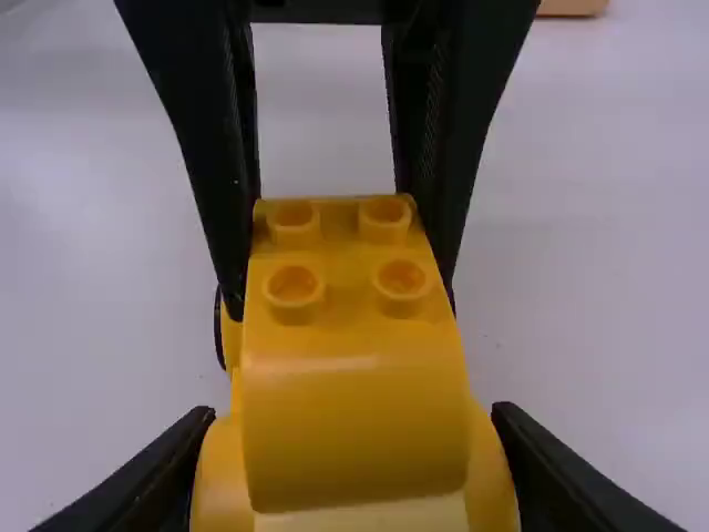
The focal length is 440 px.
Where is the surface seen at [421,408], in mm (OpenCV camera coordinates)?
(10, 21, 66)

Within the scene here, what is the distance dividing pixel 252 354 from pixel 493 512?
0.05 meters

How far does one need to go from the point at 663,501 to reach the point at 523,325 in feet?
0.18

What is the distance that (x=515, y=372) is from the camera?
12.8cm

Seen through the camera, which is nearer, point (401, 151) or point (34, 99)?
point (401, 151)

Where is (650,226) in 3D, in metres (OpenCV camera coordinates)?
(0.121, -0.018, 0.176)

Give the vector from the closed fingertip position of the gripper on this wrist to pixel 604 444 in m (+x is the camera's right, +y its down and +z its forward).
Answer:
(0.065, 0.011, 0.019)

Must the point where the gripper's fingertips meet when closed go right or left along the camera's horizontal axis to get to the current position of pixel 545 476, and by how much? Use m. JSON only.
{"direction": "right", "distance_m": 0.029}

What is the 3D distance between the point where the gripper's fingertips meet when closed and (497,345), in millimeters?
61

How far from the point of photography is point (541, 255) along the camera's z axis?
16.4 centimetres

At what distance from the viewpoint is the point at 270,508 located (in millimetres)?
67

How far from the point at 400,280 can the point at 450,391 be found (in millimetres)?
21

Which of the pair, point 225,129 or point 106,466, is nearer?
point 225,129

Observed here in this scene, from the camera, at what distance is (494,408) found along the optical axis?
3.66 inches

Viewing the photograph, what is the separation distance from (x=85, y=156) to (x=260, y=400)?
7.92 inches

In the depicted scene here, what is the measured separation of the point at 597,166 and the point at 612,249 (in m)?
0.06

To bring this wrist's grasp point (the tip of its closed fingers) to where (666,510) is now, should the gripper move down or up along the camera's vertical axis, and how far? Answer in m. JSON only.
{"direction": "down", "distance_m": 0.022}

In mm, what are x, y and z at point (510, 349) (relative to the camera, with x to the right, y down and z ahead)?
(48, 24, 134)

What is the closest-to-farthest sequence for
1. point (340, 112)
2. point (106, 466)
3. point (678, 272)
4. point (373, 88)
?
1. point (106, 466)
2. point (678, 272)
3. point (340, 112)
4. point (373, 88)

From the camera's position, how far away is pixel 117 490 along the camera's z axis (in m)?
0.06

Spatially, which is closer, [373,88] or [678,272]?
[678,272]

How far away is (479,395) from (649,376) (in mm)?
53

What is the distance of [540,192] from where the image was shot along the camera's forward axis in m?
0.19

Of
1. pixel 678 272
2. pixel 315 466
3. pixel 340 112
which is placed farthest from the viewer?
pixel 340 112

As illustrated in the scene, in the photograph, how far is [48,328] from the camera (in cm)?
13.8

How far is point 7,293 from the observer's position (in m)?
0.15

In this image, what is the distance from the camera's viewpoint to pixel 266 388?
65 millimetres
